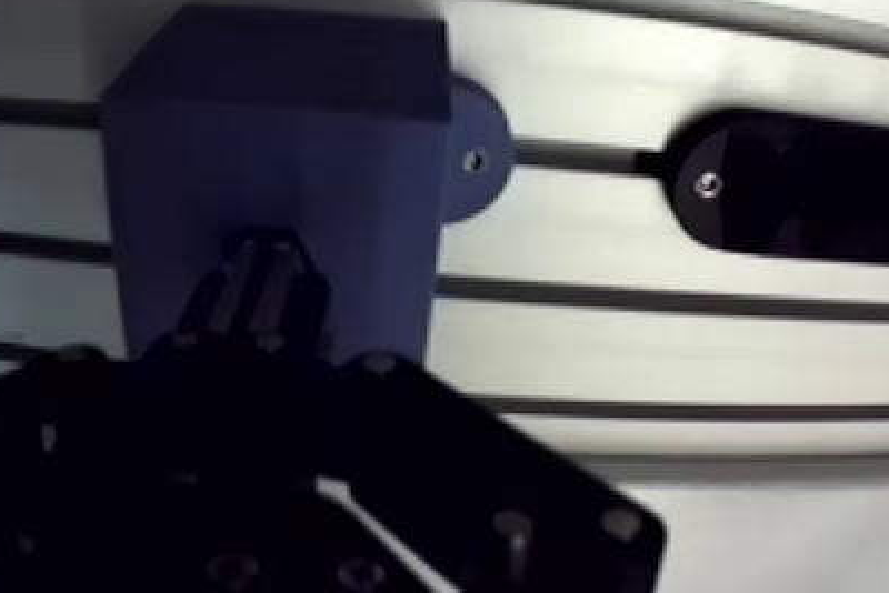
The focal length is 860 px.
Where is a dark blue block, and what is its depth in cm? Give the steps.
Position in the image: (278, 109)
Opposite edges: (106, 180), (440, 183)
Size in the image = √((440 − 106)² + (183 − 180)²) = 334 px
True size ≈ 7.2 cm
Depth = focal length × true size / size in the image = 860 × 7.2 / 334 = 18.5 cm
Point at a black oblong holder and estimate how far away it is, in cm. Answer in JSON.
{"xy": [807, 187], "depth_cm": 22.8}
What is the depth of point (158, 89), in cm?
17.4
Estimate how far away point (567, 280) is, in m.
0.27
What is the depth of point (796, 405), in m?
0.31
